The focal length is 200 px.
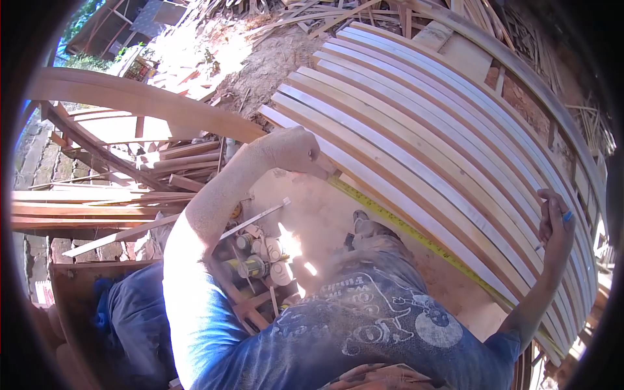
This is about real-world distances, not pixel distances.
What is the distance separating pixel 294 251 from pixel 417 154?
3.846ft

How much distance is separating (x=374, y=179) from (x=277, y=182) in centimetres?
116.6

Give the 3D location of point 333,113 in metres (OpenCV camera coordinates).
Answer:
(0.045, -0.245, 0.522)

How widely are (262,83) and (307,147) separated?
1.690m

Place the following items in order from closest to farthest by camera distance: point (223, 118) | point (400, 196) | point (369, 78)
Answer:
point (400, 196) < point (369, 78) < point (223, 118)

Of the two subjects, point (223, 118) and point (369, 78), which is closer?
point (369, 78)

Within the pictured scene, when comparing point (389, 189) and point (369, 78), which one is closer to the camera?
point (389, 189)

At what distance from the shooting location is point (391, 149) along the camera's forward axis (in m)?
0.474

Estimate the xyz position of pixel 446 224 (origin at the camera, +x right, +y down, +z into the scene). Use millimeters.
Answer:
(313, 58, 410)

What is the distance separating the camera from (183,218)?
0.816ft

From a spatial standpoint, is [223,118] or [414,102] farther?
[223,118]

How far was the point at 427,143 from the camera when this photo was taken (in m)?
0.450

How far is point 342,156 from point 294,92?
0.892 feet

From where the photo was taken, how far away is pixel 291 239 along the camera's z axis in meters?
1.464

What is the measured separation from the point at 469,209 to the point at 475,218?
1.17 inches

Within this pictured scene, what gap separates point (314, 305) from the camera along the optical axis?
24.8cm

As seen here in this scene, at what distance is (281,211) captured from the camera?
154.0 centimetres

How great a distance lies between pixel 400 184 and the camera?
458 millimetres

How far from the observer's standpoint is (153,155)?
1.270m

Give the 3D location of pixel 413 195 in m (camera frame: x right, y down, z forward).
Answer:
(0.231, -0.014, 0.443)

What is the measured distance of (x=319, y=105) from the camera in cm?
53.2

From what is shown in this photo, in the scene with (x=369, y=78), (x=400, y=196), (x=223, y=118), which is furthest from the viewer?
(x=223, y=118)

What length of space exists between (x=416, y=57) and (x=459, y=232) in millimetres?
582
